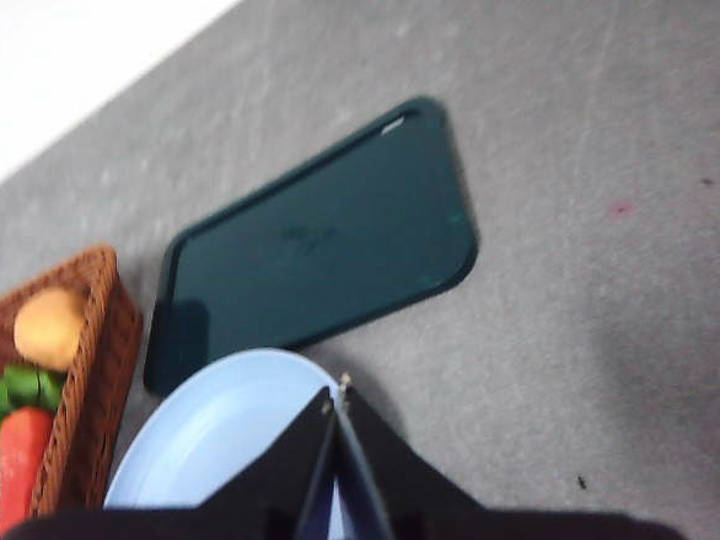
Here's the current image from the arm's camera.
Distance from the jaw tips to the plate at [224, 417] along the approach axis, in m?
Approx. 0.203 meters.
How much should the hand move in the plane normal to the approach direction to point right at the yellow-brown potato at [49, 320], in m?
Left: 0.225 meters / down: 0.105 meters.
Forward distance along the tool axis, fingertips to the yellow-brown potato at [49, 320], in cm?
Approx. 29.5 centimeters.
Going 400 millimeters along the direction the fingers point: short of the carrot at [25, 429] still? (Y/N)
N.
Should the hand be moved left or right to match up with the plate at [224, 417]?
Left.
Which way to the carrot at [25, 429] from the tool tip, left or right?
Left.
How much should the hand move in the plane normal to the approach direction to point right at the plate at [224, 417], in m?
Left: 0.074 meters / down: 0.133 meters.
